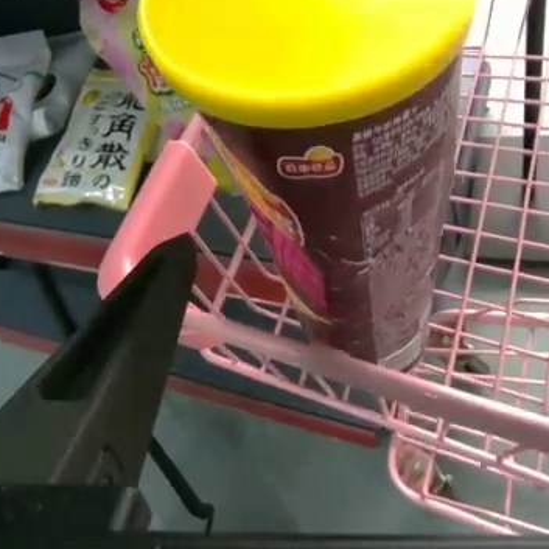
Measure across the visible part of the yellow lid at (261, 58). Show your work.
Physical size ≈ 5.8 cm
Edge pixels: (153, 58), (453, 58)
Apparent size = 453 − 153 = 300 px
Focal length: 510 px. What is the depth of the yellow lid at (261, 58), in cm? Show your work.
Distance = focal length × physical size ÷ apparent size = 510 × 5.8 ÷ 300 = 9.9 cm
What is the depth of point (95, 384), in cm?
7.8
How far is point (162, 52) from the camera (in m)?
0.099
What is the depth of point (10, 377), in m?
1.050
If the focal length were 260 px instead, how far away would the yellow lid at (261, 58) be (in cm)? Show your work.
Distance = focal length × physical size ÷ apparent size = 260 × 5.8 ÷ 300 = 5.0 cm
